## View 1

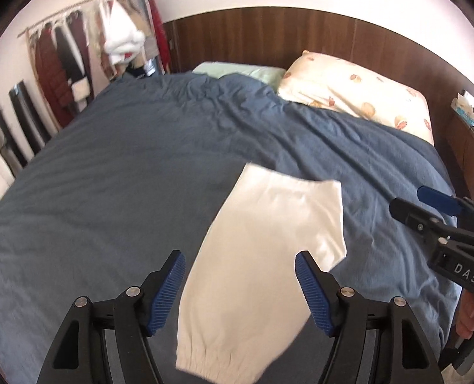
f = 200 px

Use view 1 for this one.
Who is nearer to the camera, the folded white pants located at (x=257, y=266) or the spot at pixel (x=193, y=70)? the folded white pants located at (x=257, y=266)
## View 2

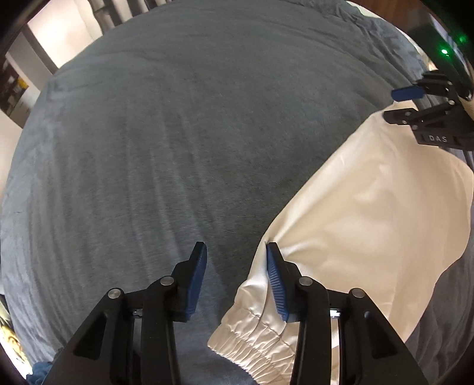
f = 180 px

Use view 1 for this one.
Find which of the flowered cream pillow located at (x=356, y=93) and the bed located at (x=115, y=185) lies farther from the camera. the flowered cream pillow
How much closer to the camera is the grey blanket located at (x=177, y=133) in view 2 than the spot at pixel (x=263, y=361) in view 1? 0.031 metres
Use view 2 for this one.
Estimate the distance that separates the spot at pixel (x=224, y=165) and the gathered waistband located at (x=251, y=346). 0.141 metres
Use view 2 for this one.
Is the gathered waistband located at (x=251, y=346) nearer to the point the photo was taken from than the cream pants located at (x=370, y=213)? yep
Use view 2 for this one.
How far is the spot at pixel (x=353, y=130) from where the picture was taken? 0.153 metres
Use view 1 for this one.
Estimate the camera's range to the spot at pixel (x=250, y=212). 0.351 metres
